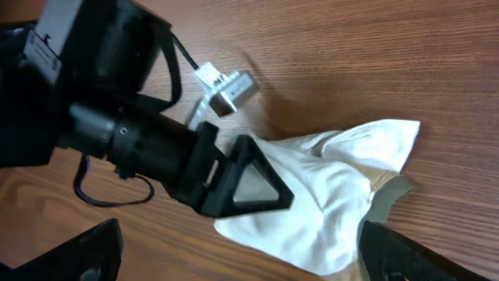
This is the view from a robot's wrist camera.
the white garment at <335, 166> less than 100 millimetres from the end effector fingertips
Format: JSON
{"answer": false}

